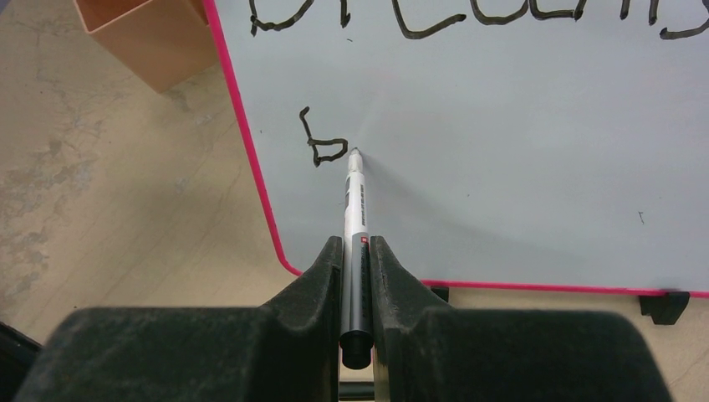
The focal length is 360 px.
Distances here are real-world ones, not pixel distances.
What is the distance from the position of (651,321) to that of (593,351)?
0.315 metres

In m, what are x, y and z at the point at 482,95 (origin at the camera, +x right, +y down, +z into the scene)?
(0.061, -0.056, 0.182)

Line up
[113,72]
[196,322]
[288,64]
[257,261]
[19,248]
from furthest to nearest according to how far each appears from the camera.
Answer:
[113,72]
[19,248]
[257,261]
[288,64]
[196,322]

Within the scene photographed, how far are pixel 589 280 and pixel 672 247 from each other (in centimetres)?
5.2

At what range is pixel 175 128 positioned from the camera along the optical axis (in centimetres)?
36.6

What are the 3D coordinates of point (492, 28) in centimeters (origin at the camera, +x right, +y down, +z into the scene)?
(6.0, -8.1, 16.3)

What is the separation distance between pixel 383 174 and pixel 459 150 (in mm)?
46

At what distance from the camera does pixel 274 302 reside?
0.081m

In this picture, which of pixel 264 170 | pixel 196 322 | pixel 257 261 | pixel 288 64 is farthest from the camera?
pixel 257 261

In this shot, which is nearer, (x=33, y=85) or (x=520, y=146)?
(x=520, y=146)

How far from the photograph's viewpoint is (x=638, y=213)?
8.36 inches

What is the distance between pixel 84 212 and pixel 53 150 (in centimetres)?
8.7

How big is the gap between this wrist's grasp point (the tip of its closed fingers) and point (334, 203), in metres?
0.090

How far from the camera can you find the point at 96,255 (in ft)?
1.115

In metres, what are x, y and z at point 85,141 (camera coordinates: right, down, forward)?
(-0.289, -0.069, 0.376)

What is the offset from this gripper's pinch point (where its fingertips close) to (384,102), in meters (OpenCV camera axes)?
(0.014, -0.070, 0.041)

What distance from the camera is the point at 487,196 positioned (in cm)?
21.8

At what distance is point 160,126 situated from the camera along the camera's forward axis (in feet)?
1.211

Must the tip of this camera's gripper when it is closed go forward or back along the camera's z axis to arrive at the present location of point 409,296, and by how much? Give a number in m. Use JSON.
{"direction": "back", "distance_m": 0.064}

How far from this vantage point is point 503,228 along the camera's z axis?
0.756 feet

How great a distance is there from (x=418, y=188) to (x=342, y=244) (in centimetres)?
10.0

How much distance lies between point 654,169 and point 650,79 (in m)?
0.053

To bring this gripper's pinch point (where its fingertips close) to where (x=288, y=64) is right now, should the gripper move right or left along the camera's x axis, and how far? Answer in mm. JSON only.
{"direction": "left", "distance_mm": 36}

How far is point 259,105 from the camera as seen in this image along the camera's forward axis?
20.1 cm

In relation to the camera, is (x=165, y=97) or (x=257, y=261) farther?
(x=165, y=97)

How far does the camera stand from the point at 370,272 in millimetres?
119

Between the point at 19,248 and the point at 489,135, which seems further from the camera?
the point at 19,248
